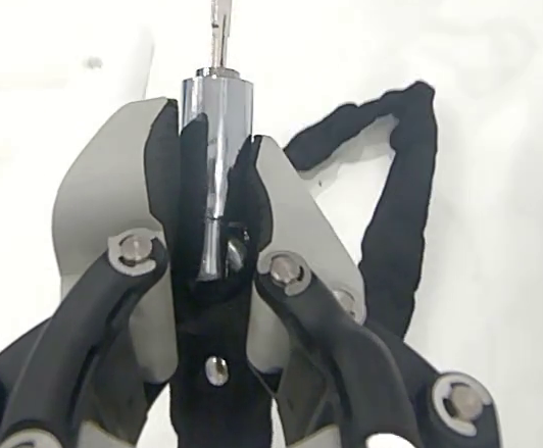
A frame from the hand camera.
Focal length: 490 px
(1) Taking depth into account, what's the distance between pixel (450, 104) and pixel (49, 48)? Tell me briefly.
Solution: That's roughly 30.4 centimetres.
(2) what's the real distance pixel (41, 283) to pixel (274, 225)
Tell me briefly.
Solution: That's roughly 22.0 centimetres.
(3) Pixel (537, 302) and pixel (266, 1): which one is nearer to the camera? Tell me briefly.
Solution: Looks like pixel (537, 302).
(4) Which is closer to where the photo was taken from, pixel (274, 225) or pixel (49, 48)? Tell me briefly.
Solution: Pixel (274, 225).
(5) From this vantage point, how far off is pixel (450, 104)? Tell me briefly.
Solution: Roughly 32.6 centimetres from the viewpoint.
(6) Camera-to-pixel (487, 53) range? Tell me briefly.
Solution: Somewhere near 33.9 centimetres.
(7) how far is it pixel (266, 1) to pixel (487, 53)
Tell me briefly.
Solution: Approximately 17.4 centimetres.
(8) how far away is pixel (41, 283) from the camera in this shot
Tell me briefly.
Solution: About 27.3 centimetres.
